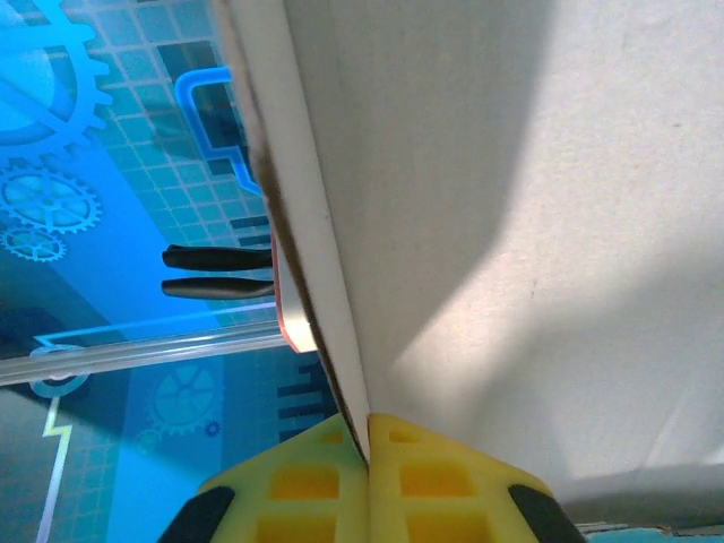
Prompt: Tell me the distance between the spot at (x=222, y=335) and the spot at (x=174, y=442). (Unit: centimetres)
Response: approx. 21cm

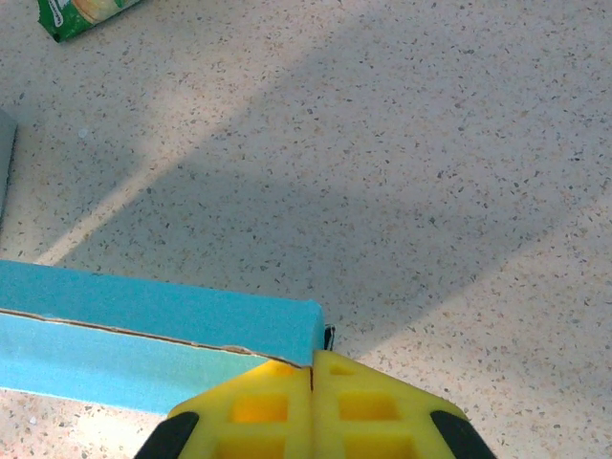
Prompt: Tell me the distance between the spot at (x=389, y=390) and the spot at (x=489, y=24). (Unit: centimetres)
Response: approx. 29cm

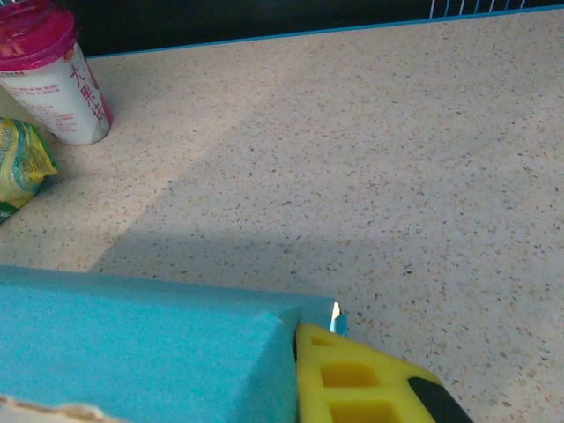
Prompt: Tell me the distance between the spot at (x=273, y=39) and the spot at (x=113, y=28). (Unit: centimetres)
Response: approx. 24cm

